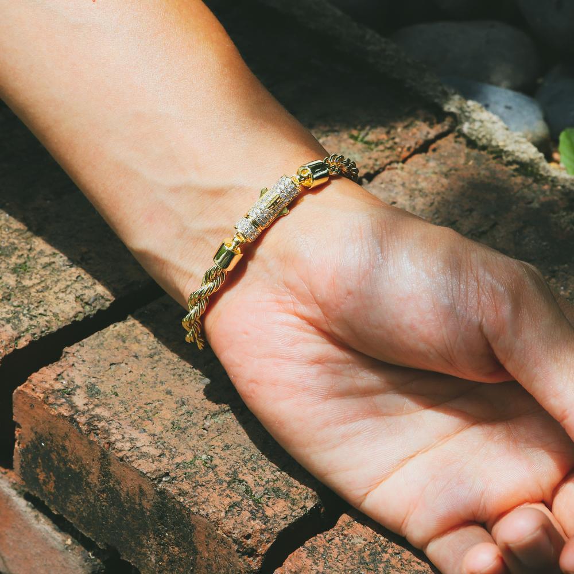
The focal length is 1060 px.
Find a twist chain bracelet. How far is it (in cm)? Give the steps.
Location: (255, 225)
Edges: (181, 324), (331, 155)
Span in the image = sqrt((331 - 181)^2 + (324 - 155)^2) = 226 px
Real span: about 6.0 cm
Depth = focal length * real span / span in the image = 1060 * 6.0 / 226 = 28.1 cm
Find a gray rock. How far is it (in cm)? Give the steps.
Location: (474, 51)
Edges: (392, 35), (540, 65)
Span in the image = sqrt((540 - 392)^2 + (65 - 35)^2) = 151 px
Real span: about 6.6 cm
Depth = focal length * real span / span in the image = 1060 * 6.6 / 151 = 46.3 cm
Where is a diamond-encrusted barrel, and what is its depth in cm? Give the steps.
Location: (267, 208)
Edges: (242, 235), (293, 182)
Span in the image = sqrt((293 - 242)^2 + (235 - 182)^2) = 74 px
Real span: about 1.9 cm
Depth = focal length * real span / span in the image = 1060 * 1.9 / 74 = 27.2 cm
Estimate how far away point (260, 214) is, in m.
0.283
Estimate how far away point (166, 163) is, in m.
0.296
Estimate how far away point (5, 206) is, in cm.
33.3
